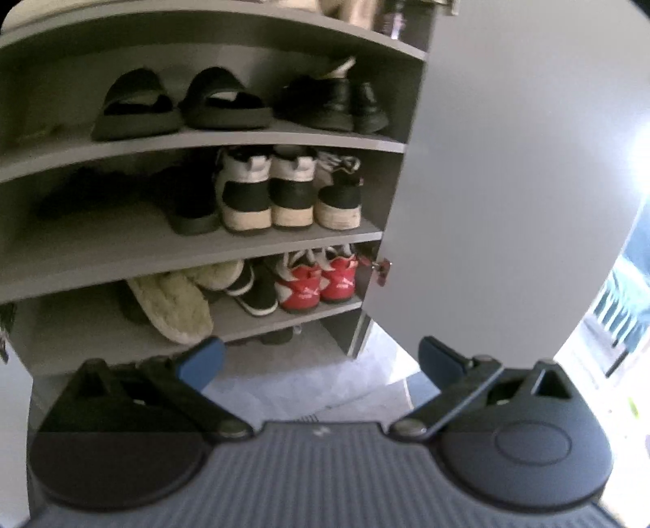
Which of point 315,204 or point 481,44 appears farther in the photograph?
point 315,204

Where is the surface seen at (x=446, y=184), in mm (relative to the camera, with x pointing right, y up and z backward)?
(196, 139, -443)

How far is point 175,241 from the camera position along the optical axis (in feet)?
1.46

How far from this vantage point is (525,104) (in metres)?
0.29

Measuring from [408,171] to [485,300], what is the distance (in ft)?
0.84

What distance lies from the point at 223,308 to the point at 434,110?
0.54 m

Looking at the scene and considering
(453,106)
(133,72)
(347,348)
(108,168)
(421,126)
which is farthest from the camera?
(347,348)

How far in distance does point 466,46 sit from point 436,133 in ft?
0.54

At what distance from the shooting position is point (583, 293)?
11.34 inches

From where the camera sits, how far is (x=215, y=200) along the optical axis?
0.51 m

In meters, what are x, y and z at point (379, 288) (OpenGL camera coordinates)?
(0.117, -0.037, -0.631)

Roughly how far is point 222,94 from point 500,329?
55.7 centimetres

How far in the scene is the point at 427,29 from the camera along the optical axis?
0.37 meters

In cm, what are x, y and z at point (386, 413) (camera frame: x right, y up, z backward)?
(14.9, -34.1, -65.5)

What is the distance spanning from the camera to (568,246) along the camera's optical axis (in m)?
0.30

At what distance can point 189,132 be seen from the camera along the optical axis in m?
0.32

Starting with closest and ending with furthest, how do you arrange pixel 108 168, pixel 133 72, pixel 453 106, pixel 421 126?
1. pixel 133 72
2. pixel 453 106
3. pixel 421 126
4. pixel 108 168

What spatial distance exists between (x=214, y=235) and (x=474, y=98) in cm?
46.7

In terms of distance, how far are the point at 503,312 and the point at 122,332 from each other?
0.67m

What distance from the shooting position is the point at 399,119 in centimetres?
48.5

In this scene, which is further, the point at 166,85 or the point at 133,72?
the point at 166,85

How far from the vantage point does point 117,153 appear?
28.0cm
